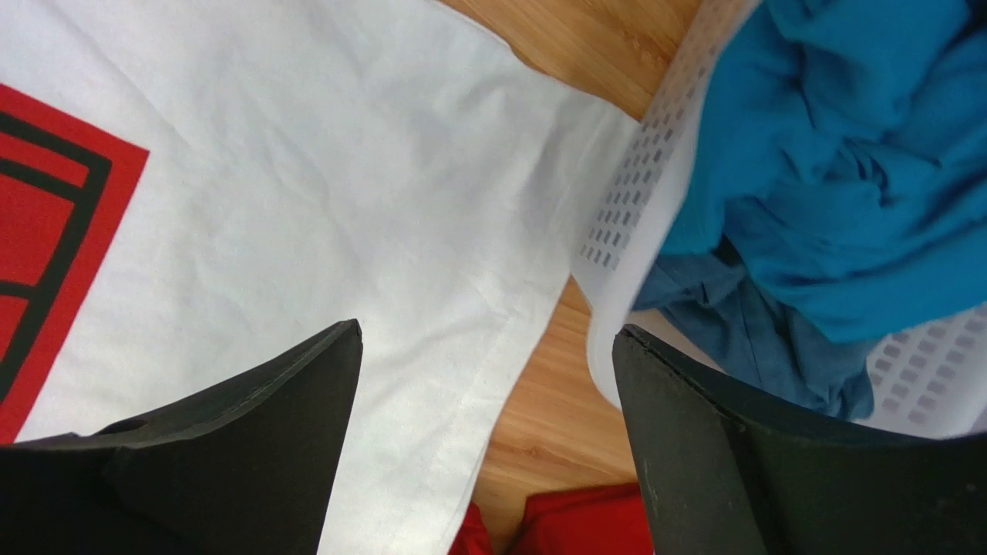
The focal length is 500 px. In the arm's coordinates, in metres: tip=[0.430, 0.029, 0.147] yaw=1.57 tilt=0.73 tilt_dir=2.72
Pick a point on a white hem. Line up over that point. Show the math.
White hem: pixel (504, 362)
Going straight down, the gripper lands at: (407, 259)
Gap right in the picture ≈ 0.055 m
Gap up in the picture ≈ -0.069 m
Picture right, in the arm's axes = (cos(yaw), sin(yaw)) = (cos(1.57), sin(1.57)) = (0.001, 1.000)
Picture up, in the arm's axes = (-sin(yaw), cos(yaw)) = (-1.000, 0.001)
Move = gap right · picture right + gap up · picture up = 0.055 · (0.001, 1.000) + (-0.069) · (-1.000, 0.001) = (0.069, 0.055) m
New position = tip + move = (0.430, 0.029) + (0.069, 0.055) = (0.499, 0.084) m
Length of the move = √(0.069² + 0.055²) = 0.088 m
Lined up before the move (within 0.02 m)? 0.088 ≥ 0.02, so no
